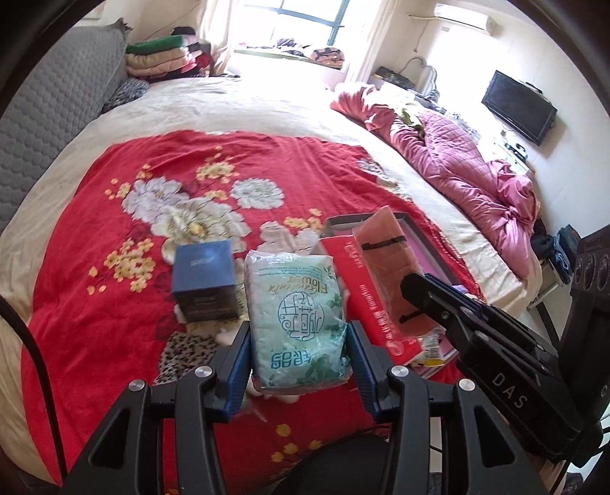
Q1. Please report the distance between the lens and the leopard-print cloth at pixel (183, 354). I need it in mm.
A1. Approx. 228 mm.

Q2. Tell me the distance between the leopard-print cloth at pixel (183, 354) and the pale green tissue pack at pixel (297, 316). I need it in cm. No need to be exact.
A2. Approx. 20 cm.

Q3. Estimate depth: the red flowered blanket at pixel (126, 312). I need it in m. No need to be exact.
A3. Approx. 0.24 m.

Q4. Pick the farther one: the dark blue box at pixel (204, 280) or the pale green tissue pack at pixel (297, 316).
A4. The dark blue box.

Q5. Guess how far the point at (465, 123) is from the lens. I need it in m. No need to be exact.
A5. Approx. 1.70 m.

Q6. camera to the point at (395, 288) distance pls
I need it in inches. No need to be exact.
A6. Approx. 6 in.

